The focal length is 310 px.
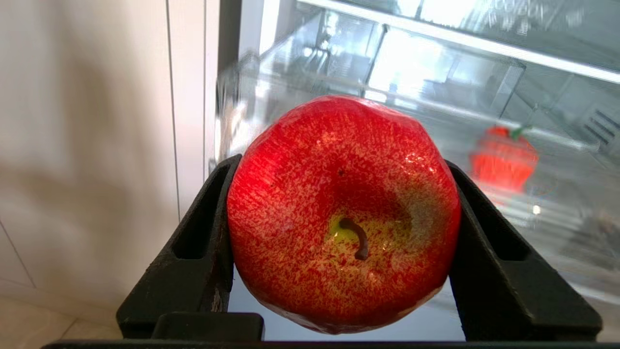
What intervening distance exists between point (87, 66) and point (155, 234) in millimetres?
345

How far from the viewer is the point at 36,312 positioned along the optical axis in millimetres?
918

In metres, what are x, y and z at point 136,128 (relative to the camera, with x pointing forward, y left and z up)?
(0.507, 0.287, 0.076)

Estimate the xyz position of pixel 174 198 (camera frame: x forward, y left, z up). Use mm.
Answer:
(580, 255, -43)

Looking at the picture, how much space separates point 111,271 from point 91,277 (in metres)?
0.091

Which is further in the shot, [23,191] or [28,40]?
[23,191]

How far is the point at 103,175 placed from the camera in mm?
580

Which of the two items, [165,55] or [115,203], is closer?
[165,55]

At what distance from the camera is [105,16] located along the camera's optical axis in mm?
414

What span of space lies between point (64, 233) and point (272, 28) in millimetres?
695

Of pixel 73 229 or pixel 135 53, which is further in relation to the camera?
pixel 73 229

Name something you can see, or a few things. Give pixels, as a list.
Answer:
- apple (341,213)

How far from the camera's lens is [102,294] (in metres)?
0.843

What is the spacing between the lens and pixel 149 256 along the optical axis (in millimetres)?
669

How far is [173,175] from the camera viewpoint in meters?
0.549

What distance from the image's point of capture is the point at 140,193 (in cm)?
59.0

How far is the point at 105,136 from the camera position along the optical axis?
52.7 centimetres

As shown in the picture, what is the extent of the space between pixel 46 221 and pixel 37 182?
0.396 ft
